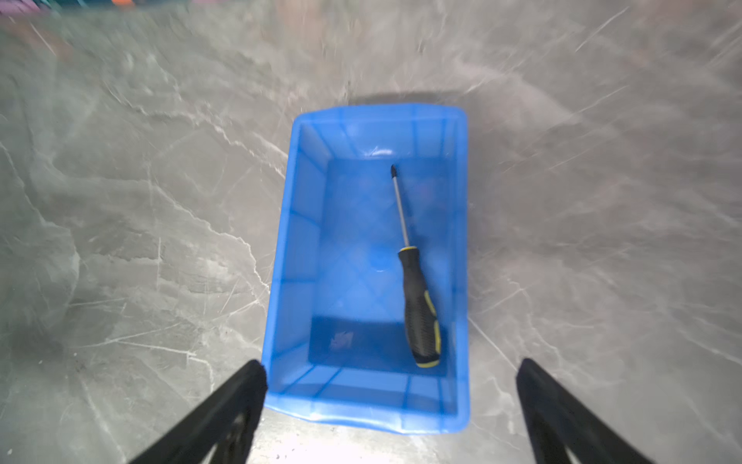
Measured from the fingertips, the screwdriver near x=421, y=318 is 11 cm away.
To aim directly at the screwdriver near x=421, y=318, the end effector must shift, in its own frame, down.
